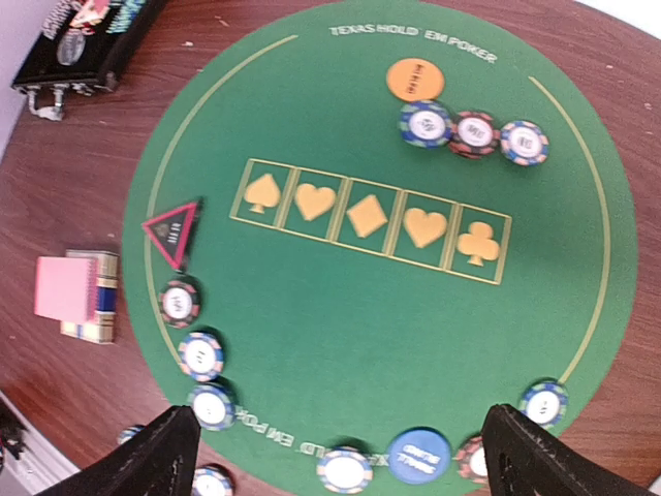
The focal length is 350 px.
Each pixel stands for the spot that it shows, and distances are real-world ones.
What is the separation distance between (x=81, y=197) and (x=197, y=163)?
17.1cm

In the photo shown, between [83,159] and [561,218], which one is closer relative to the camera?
[561,218]

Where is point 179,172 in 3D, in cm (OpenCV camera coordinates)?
(-15.0, -7.0, 30.9)

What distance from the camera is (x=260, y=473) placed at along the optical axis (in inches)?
9.85

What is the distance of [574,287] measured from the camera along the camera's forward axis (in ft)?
0.778

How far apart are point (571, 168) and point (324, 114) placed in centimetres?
22.4

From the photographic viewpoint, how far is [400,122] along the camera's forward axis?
0.280 m

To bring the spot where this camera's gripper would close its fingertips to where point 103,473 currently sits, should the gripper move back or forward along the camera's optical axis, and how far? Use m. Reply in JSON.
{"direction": "back", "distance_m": 0.038}

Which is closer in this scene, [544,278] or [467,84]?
[544,278]

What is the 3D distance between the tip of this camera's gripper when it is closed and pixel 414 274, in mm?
181

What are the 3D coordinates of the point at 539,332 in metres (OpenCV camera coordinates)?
(0.159, 0.068, 0.237)

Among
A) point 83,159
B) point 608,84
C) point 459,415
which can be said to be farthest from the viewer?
point 83,159

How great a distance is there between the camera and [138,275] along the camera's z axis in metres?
0.298

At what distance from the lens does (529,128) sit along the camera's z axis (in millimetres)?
250

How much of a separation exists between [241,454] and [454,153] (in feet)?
1.018

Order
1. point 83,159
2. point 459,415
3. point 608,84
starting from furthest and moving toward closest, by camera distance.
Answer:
1. point 83,159
2. point 608,84
3. point 459,415

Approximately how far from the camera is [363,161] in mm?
281

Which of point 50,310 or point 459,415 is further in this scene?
point 50,310

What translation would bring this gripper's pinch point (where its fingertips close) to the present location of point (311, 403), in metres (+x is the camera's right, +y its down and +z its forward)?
(-0.021, 0.069, 0.163)

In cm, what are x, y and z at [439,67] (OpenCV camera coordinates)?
(9.6, -16.4, 28.6)

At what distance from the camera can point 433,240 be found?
0.262 metres

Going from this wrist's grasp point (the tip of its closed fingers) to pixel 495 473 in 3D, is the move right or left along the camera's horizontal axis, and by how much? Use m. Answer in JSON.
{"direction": "right", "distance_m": 0.047}

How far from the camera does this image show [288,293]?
10.73 inches

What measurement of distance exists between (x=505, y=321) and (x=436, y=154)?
0.473ft

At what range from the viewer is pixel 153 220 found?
0.961 feet

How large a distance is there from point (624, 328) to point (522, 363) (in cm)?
10.5

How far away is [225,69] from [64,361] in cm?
37.1
